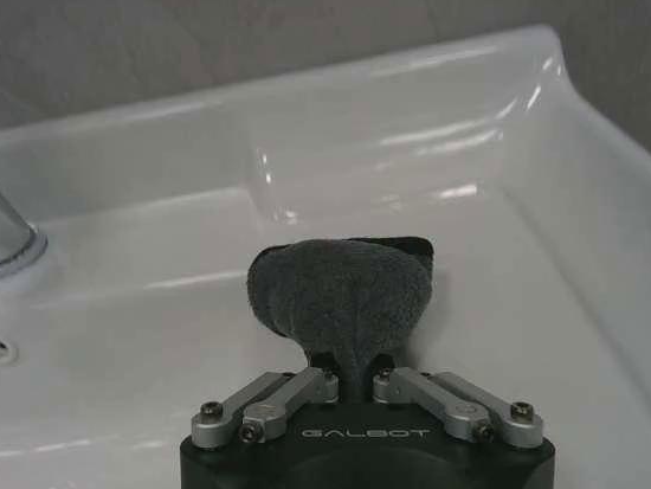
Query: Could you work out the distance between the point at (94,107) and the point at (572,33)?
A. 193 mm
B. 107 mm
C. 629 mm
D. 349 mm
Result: D. 349 mm
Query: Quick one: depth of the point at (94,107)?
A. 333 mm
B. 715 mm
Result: A. 333 mm
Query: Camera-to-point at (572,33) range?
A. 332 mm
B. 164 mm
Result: A. 332 mm
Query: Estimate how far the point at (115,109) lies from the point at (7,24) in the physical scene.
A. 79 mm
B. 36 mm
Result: A. 79 mm
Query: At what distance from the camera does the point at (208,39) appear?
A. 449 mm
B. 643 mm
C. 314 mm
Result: C. 314 mm
